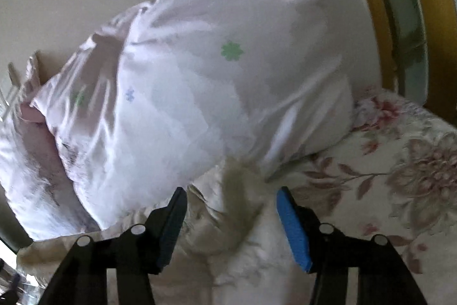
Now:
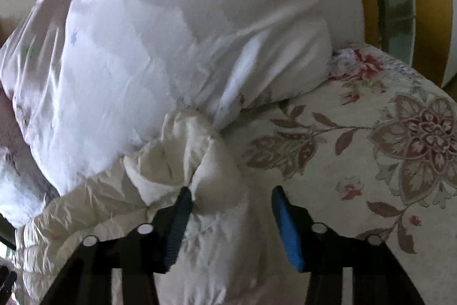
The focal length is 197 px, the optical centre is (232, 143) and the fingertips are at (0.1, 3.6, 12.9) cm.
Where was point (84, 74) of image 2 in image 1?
[142, 131]
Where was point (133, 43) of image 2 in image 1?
[192, 111]
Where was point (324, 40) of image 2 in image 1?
[347, 97]
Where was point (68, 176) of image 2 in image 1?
[116, 215]
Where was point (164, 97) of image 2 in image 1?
[218, 157]
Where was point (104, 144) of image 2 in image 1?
[159, 192]
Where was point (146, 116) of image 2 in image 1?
[202, 172]
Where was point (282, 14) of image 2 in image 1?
[313, 82]
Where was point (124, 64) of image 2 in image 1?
[184, 129]
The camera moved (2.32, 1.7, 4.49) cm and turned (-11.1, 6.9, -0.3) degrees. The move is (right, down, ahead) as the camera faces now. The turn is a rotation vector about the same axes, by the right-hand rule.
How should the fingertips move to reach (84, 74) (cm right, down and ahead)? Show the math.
Match in image 1: (142, 131)
Lens distortion: too large to triangulate
Depth by eye ≈ 15.3 cm
Right of the camera ≈ -15.5 cm
Down from the camera ≈ -7.2 cm
From the fingertips = (right, down, depth) − fingertips = (-15.5, -7.2, 15.3) − (0.1, 3.6, 12.9) = (-15.6, -10.8, 2.4) cm
Is that point where the fingertips would close? no
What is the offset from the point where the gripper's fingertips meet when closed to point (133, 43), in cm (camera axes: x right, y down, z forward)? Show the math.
Match in image 1: (192, 111)
Lens distortion: too large to triangulate
Depth by eye ≈ 14.4 cm
Right of the camera ≈ -8.8 cm
Down from the camera ≈ -8.9 cm
From the fingertips = (right, down, depth) − fingertips = (-8.8, -8.9, 14.4) − (0.1, 3.6, 12.9) = (-8.9, -12.5, 1.5) cm
Is that point where the fingertips would close? no
